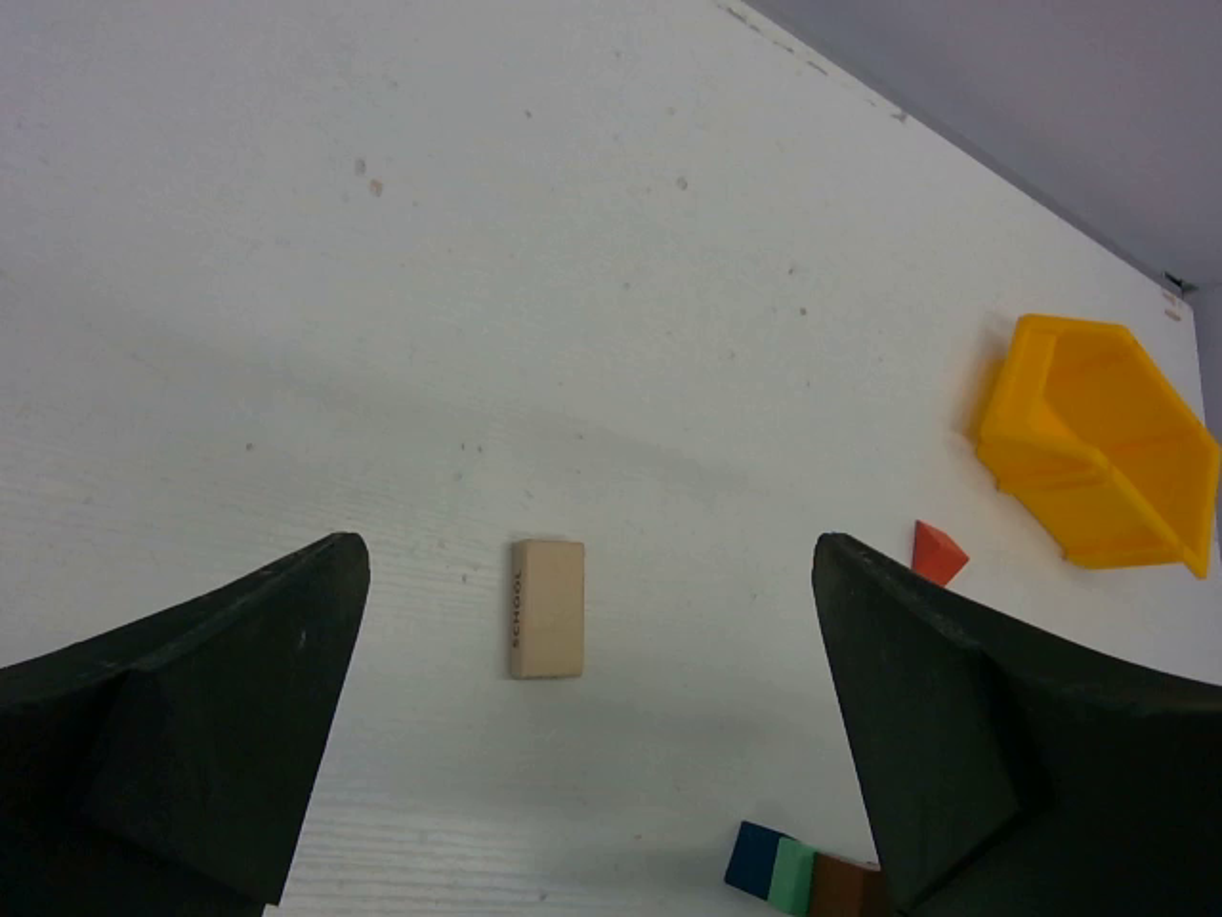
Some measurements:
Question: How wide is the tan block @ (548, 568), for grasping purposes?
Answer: around 32 mm

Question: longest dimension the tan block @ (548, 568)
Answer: around 58 mm

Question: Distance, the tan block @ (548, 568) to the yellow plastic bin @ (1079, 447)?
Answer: around 349 mm

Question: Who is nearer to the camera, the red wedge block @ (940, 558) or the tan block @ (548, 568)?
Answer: the tan block

